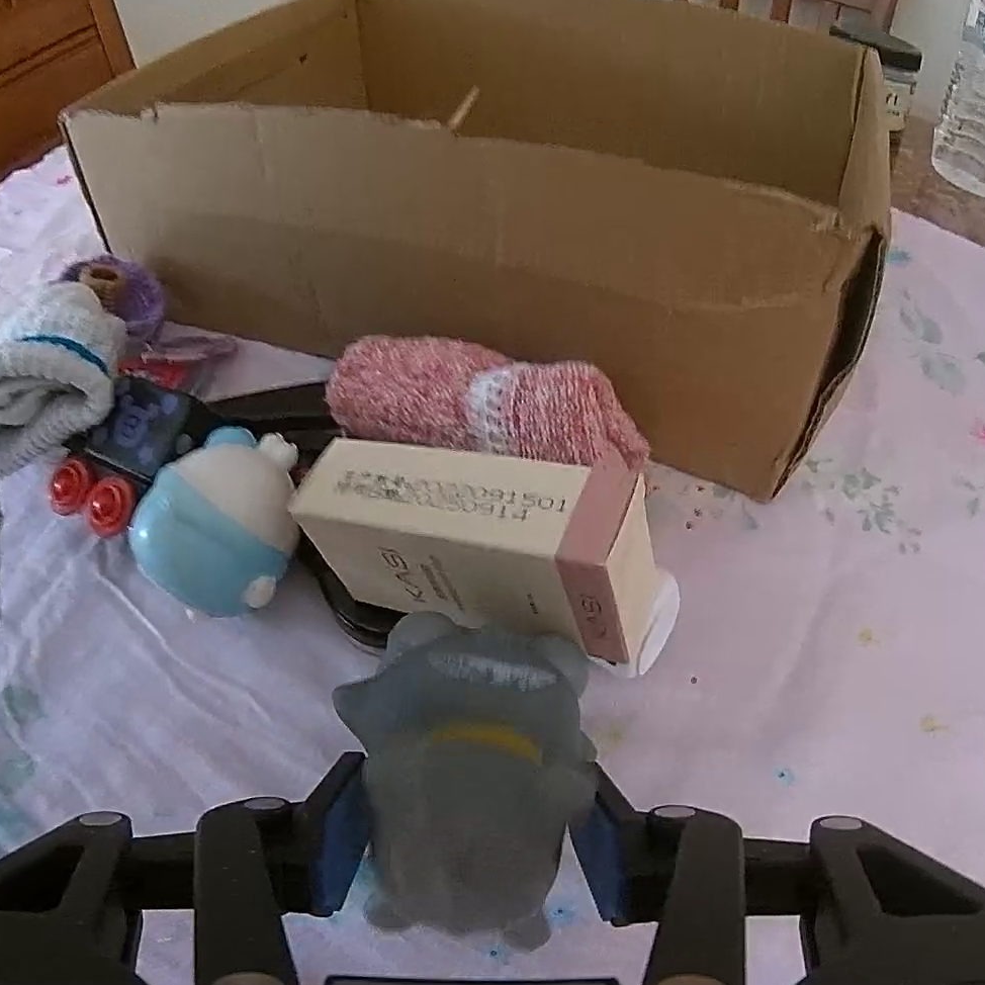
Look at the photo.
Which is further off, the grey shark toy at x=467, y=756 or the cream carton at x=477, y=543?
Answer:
The cream carton is the more distant one.
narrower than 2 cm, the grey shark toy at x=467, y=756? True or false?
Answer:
False.
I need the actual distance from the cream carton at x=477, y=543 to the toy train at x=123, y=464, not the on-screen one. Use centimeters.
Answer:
About 12.4 cm, straight-line.
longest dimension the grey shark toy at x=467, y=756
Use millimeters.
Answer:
Maybe 54 mm.
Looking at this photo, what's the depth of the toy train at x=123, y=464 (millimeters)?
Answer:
Looks like 209 mm.
